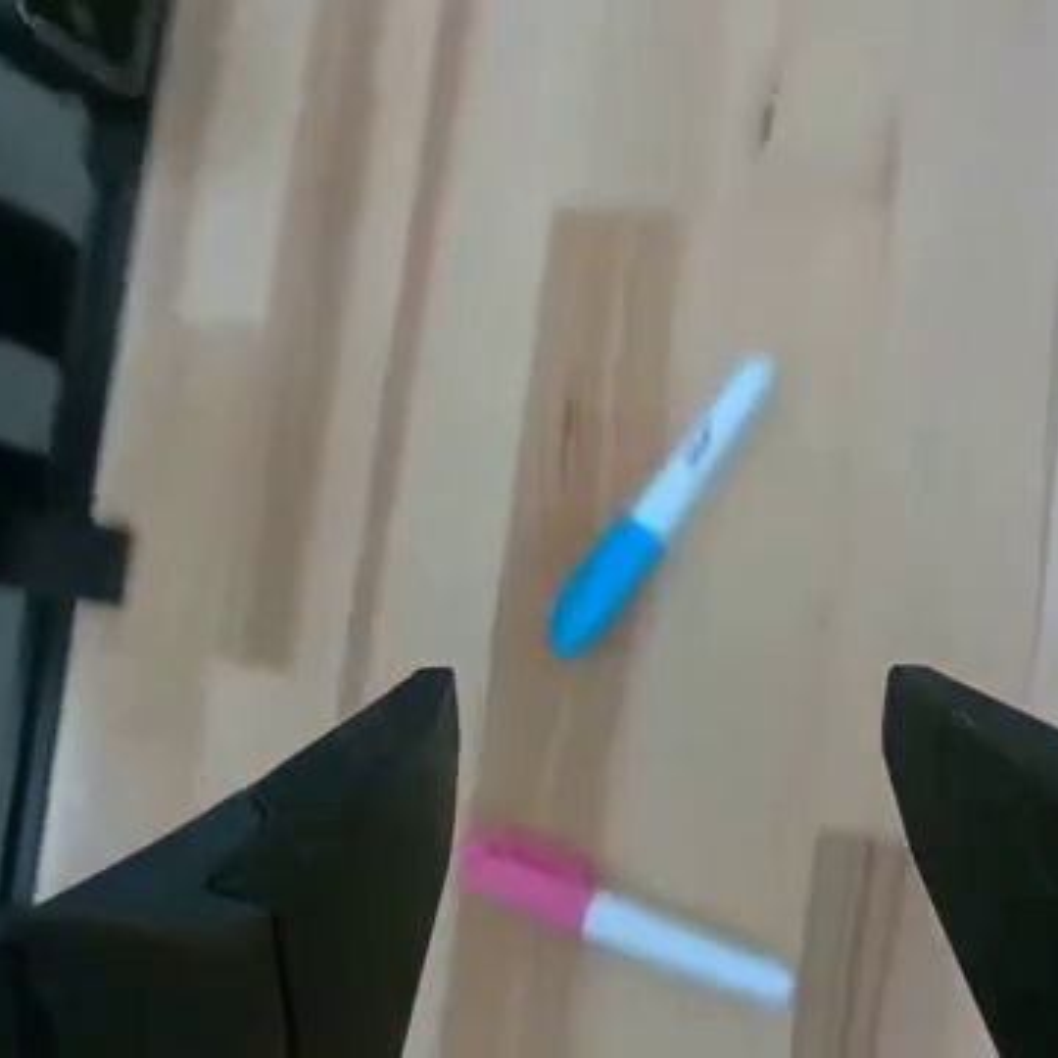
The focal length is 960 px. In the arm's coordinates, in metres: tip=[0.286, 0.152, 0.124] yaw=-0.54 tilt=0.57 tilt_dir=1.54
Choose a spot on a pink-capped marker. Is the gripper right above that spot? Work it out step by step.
Pink-capped marker: at (533, 877)
Where the gripper would land: (781, 677)
Error right in the image ≈ -0.062 m
Error up in the image ≈ -0.050 m
Image right, in the arm's axes = (cos(yaw), sin(yaw)) = (cos(-0.54), sin(-0.54)) = (0.858, -0.514)
Image up, in the arm's axes = (-sin(yaw), cos(yaw)) = (0.514, 0.858)
Move = error right × image right + error up × image up = -0.062 × (0.858, -0.514) + (-0.050) × (0.514, 0.858) = (-0.079, -0.011) m
Goal = tip + move = (0.286, 0.152) + (-0.079, -0.011) = (0.207, 0.141) m
Length of the move = √((-0.079)² + (-0.011)²) = 0.080 m
Lined up (within 0.02 m)? 0.080 ≥ 0.02, so no
